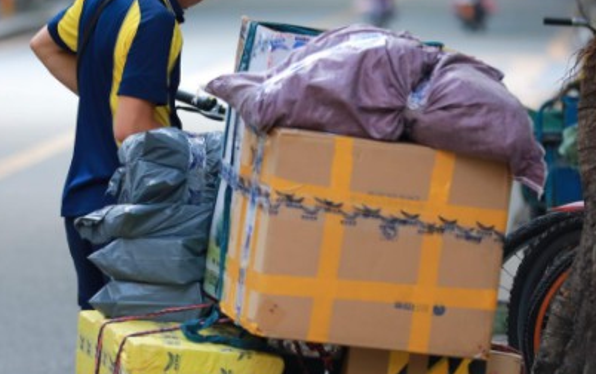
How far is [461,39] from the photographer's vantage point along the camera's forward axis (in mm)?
56674

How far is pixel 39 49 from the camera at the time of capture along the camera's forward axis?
471 inches

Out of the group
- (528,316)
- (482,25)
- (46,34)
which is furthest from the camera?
(482,25)

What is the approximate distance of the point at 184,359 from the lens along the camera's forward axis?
10.3 metres

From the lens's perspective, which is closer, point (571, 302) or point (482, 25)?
point (571, 302)

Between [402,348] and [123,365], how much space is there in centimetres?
72

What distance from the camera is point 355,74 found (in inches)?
398

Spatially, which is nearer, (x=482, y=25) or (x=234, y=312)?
(x=234, y=312)

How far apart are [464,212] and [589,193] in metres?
2.54

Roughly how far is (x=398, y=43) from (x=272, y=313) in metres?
0.83

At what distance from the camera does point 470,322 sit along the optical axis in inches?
403

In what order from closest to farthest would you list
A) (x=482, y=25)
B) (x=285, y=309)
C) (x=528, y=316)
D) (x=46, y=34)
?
1. (x=285, y=309)
2. (x=46, y=34)
3. (x=528, y=316)
4. (x=482, y=25)

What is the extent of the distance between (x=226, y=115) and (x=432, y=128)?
1.49 meters

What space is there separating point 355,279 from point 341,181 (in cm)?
24

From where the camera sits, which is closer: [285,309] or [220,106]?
[285,309]

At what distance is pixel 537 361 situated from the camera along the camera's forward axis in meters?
12.7

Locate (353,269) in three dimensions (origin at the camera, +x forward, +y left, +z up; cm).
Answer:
(1008, -13, -20)

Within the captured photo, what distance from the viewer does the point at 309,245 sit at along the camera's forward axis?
1003 cm

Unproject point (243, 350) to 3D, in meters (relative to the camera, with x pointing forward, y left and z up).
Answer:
(10.44, 0.14, -0.41)

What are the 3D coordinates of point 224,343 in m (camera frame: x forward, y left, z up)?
(10.50, 0.18, -0.39)

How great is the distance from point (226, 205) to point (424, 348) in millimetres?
859

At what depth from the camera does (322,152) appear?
10018mm

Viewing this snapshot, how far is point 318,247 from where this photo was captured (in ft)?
33.0
